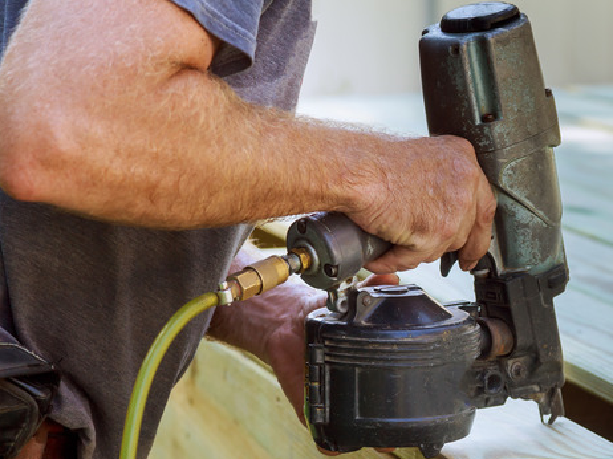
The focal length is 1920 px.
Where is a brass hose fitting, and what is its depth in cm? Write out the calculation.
Location: (263, 276)
Opposite edges: (219, 296), (309, 254)
Size in pixels = sqrt((309 - 219)**2 + (296 - 254)**2) = 99 px
Physical size ~ 6.3 cm
Depth = focal length * physical size / size in pixels = 1920 * 6.3 / 99 = 122.2 cm
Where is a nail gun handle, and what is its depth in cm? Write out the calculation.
Location: (333, 247)
Opposite edges: (285, 239), (384, 254)
Size in pixels = sqrt((384 - 285)**2 + (254 - 239)**2) = 100 px
Physical size ~ 6.2 cm
Depth = focal length * physical size / size in pixels = 1920 * 6.2 / 100 = 119.0 cm
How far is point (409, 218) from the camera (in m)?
1.21
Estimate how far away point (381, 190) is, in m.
1.20
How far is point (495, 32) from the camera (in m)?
1.24
